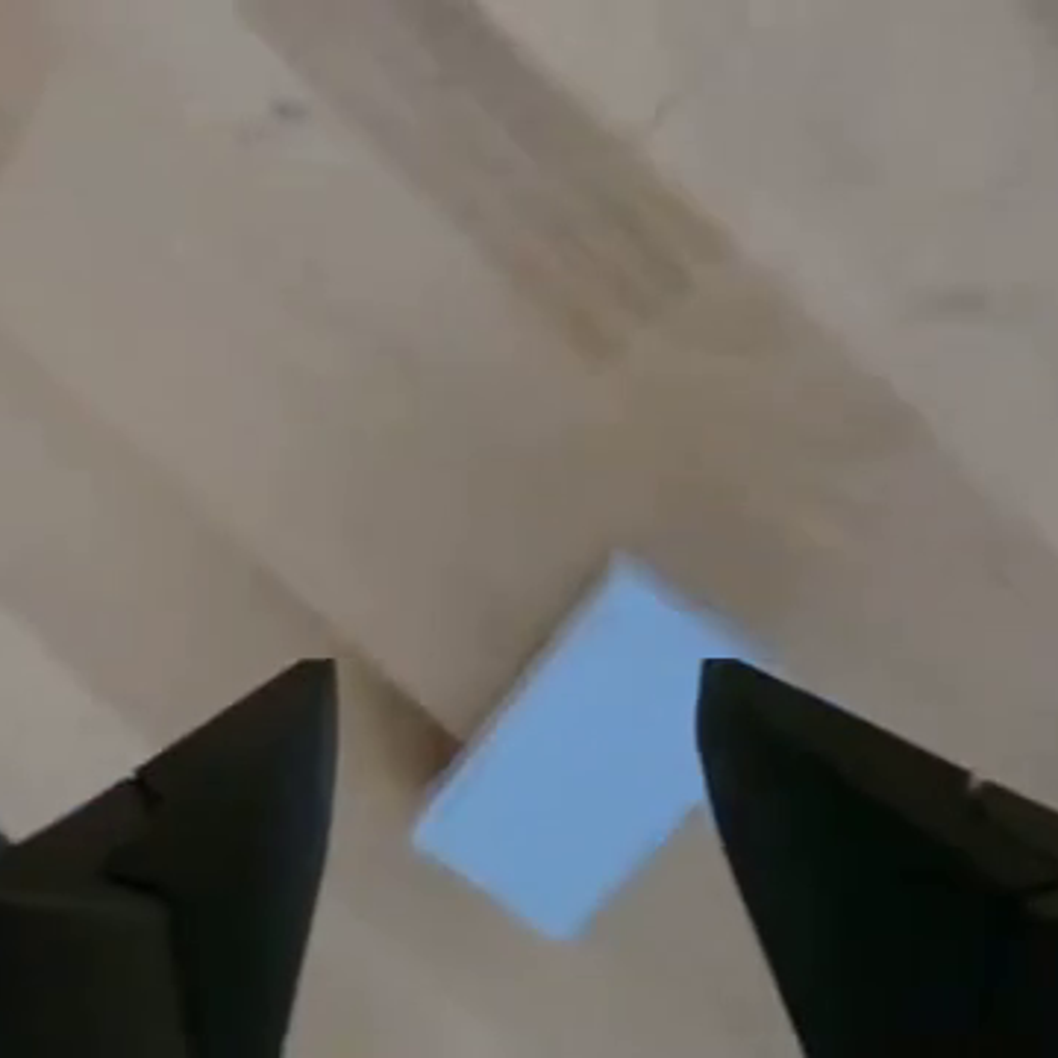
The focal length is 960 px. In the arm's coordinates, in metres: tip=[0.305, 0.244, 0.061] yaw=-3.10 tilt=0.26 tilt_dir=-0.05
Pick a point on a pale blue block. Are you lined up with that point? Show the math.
Pale blue block: at (574, 789)
Where the gripper would land: (575, 541)
Gap right in the image ~ 0.003 m
Gap up in the image ~ -0.036 m
Image right, in the arm's axes = (cos(yaw), sin(yaw)) = (cos(-3.10), sin(-3.10)) = (-0.999, -0.042)
Image up, in the arm's axes = (-sin(yaw), cos(yaw)) = (0.042, -0.999)
Move = gap right * image right + gap up * image up = 0.003 * (-0.999, -0.042) + (-0.036) * (0.042, -0.999) = (-0.005, 0.036) m
New position = tip + move = (0.305, 0.244) + (-0.005, 0.036) = (0.300, 0.280) m
Distance to move = sqrt((-0.005)**2 + 0.036**2) = 0.036 m
Lined up (within 0.02 m)? 0.036 >= 0.02, so no
